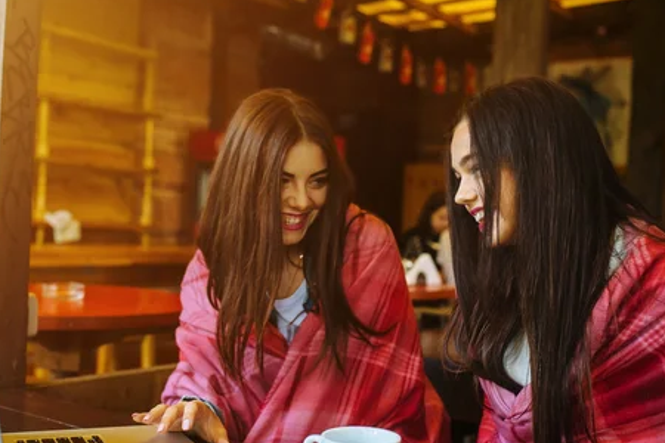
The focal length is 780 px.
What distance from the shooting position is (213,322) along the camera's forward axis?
70.8 inches

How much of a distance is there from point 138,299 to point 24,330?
1614mm

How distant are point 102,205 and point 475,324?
502 centimetres

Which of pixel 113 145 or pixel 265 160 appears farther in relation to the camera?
pixel 113 145

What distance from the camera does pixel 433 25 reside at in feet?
25.1

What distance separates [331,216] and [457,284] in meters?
0.45

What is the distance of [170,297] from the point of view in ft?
11.5

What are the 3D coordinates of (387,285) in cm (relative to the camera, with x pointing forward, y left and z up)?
(190, -13, -16)

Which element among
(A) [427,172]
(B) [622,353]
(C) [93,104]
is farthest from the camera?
(A) [427,172]

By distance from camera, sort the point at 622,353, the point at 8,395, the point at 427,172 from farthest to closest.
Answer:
the point at 427,172 → the point at 8,395 → the point at 622,353

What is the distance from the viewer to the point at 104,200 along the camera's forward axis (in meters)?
6.01

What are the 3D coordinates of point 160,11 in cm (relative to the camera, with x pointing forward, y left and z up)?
(641, 140, 172)

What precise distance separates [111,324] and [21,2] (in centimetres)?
139

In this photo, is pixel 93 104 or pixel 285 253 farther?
pixel 93 104

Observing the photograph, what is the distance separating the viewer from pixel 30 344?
3122mm

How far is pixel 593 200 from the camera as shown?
1257mm

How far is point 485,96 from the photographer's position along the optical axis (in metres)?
1.31

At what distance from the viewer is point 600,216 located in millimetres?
1259

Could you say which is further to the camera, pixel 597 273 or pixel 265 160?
pixel 265 160

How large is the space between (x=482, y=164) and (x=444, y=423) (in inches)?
34.2

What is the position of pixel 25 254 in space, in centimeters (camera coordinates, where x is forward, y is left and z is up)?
(175, 69, -7)

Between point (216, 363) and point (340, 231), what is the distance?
0.42 meters

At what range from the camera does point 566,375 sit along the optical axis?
1224 mm
